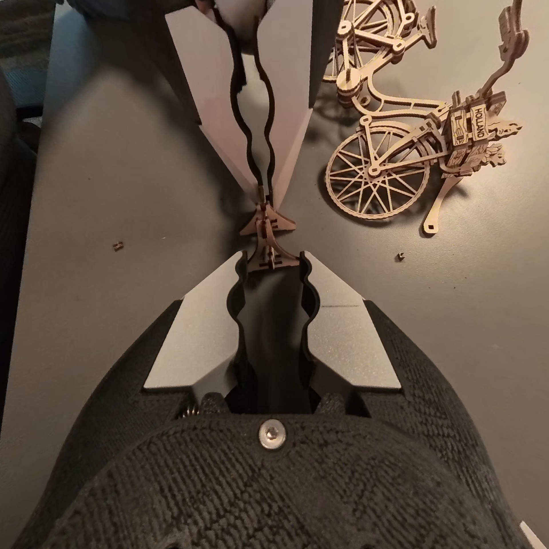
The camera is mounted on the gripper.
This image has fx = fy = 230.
<question>At what distance from the camera does pixel (x=386, y=238) appear?
[a] 0.09 metres
[b] 0.05 metres
[c] 0.16 metres
[d] 0.03 metres</question>
<answer>[c]</answer>
<question>At what distance from the camera does pixel (x=213, y=281) appear?
[a] 0.05 metres
[b] 0.11 metres</question>
<answer>[b]</answer>
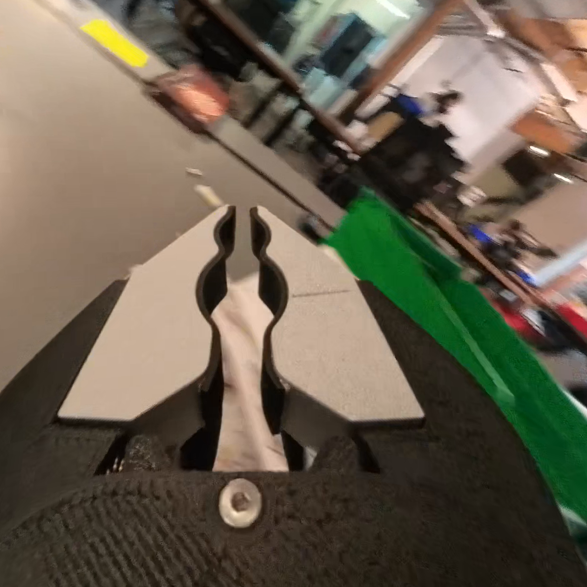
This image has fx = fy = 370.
<question>At what distance from the camera does pixel (x=67, y=205) appear?
[a] 0.60 metres
[b] 0.22 metres
[c] 0.13 metres
[d] 0.36 metres</question>
<answer>[b]</answer>
<question>At what distance from the camera does pixel (x=134, y=189) appear?
[a] 0.28 metres
[b] 0.13 metres</question>
<answer>[a]</answer>
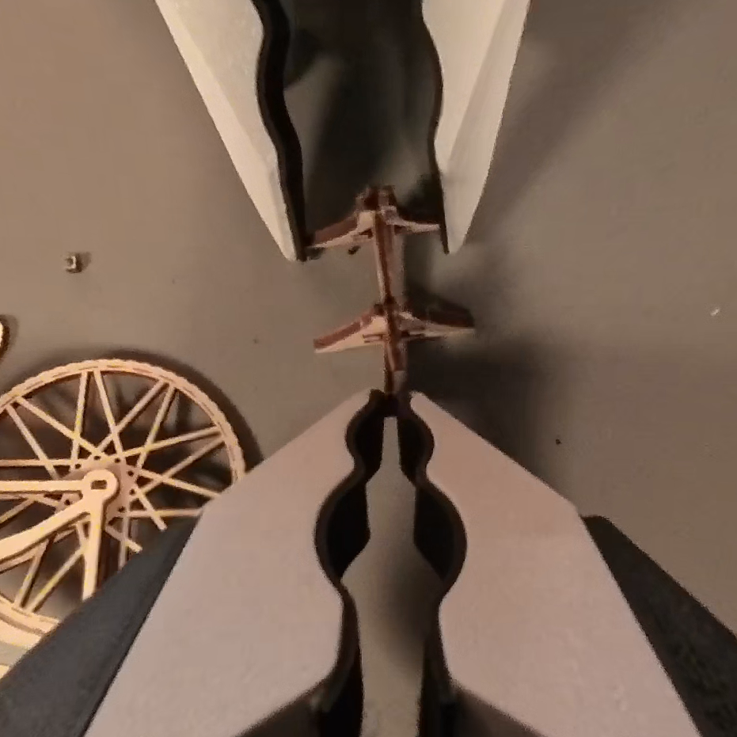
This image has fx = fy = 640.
<question>At what distance from the camera does pixel (x=37, y=484) appear?
[a] 0.14 metres
[b] 0.07 metres
[c] 0.29 metres</question>
<answer>[a]</answer>
<question>At what distance from the camera does pixel (x=150, y=620) appear?
[a] 0.04 metres
[b] 0.02 metres
[c] 0.08 metres</question>
<answer>[c]</answer>
